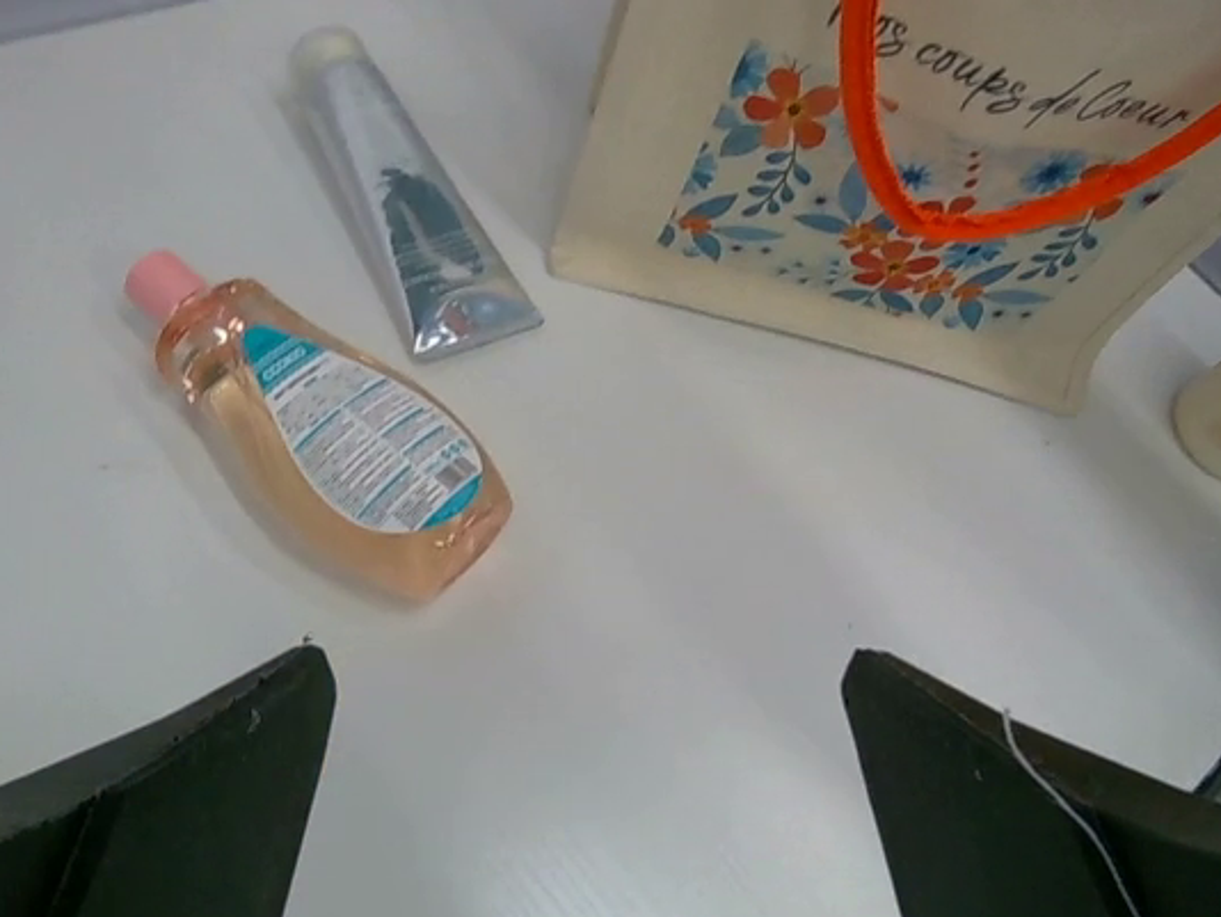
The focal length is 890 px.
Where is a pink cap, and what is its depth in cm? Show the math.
Position in the image: (161, 280)
Edge pixels: (140, 306), (184, 262)
Span in pixels = √((184 - 140)² + (306 - 262)²) = 62 px
True span ≈ 2.8 cm
Distance from the camera = focal length × true span / span in pixels = 890 × 2.8 / 62 = 40.2 cm
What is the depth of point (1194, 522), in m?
0.539
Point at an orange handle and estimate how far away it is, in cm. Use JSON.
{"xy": [945, 227], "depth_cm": 41.4}
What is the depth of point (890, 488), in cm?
49.5
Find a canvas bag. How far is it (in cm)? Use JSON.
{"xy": [721, 195], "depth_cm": 44.7}
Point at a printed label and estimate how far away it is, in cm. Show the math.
Position in the image: (376, 447)
Edge pixels: (247, 353), (459, 512)
Span in pixels = √((459 - 247)² + (512 - 353)²) = 265 px
True span ≈ 11.5 cm
Distance from the camera = focal length × true span / span in pixels = 890 × 11.5 / 265 = 38.6 cm
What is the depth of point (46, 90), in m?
0.481
